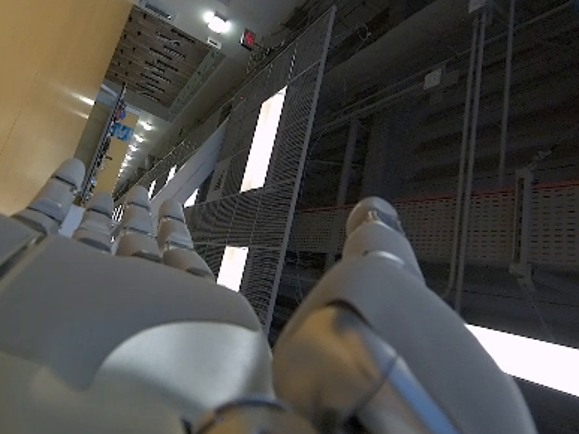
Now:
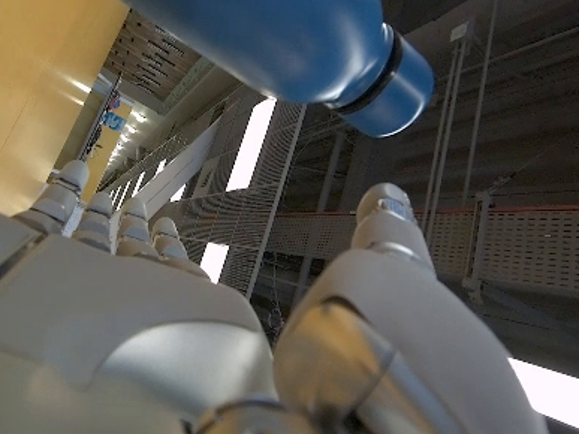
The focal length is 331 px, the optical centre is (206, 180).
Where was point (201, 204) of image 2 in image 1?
[215, 207]
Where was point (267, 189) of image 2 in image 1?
[283, 186]
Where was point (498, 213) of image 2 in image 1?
[544, 189]
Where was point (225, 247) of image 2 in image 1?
[244, 249]
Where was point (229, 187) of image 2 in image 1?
[243, 188]
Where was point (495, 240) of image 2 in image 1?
[543, 219]
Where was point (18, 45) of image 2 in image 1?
[0, 30]
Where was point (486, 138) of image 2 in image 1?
[513, 112]
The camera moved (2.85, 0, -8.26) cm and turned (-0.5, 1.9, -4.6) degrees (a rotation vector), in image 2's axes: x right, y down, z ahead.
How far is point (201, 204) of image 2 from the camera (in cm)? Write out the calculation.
Same point in image 1: (215, 207)
Lens distortion: small
Without the rotation = (215, 207) rotated by (0.5, -1.9, 4.6) degrees = (202, 204)
Parallax in x = 202 − 201 = 1 px, too small to triangulate
Depth ≈ 469.8 cm
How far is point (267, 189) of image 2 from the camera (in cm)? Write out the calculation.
Same point in image 1: (283, 186)
Lens distortion: small
Without the rotation = (283, 186) rotated by (0.5, -1.9, 4.6) degrees = (271, 189)
Parallax in x = 271 − 267 = 4 px, too small to triangulate
Depth ≈ 340.9 cm
